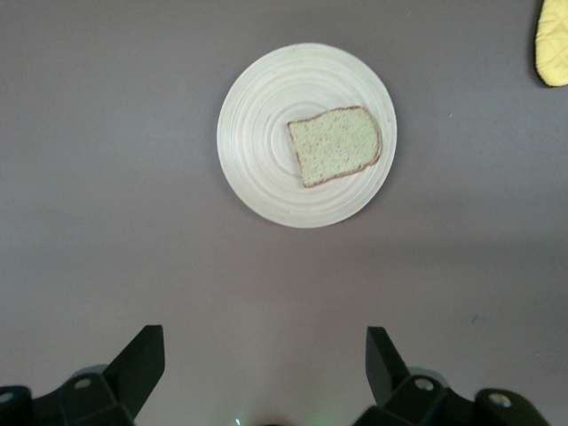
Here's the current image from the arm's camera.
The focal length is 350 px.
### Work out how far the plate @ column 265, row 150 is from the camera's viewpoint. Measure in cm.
60.9 centimetres

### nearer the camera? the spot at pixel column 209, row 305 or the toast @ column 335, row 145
The toast @ column 335, row 145

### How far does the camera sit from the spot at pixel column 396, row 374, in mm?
114 millimetres

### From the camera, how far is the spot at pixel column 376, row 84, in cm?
55.9 centimetres

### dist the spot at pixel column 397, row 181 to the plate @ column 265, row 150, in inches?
9.5 inches

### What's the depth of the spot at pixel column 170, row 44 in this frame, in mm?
606 millimetres

